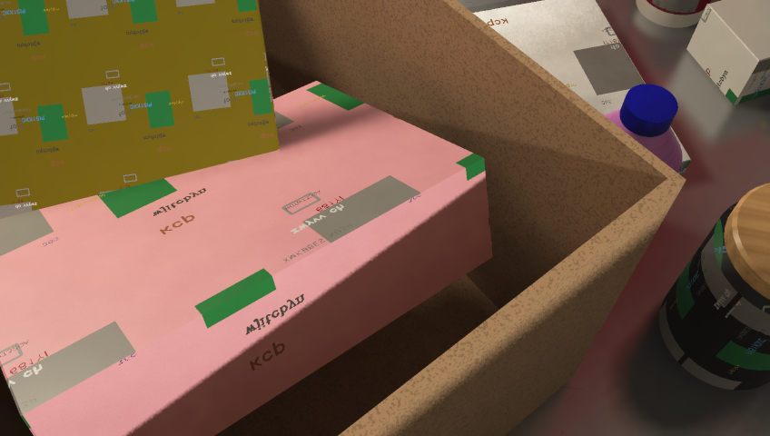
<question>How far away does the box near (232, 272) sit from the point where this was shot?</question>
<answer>29.5 centimeters</answer>
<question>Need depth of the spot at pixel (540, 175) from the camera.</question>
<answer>36.4 centimeters</answer>
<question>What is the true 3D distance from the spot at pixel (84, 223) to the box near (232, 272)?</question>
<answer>9.9 centimeters</answer>
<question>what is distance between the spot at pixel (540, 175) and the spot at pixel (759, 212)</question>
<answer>13.1 centimeters</answer>
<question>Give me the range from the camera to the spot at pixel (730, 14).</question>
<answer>58.6 centimeters</answer>
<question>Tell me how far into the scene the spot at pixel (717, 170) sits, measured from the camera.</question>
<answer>56.4 centimeters</answer>
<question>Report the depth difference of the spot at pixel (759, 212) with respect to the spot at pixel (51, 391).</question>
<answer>13.9 centimeters</answer>
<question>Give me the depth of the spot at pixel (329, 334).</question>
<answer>32.1 centimeters</answer>
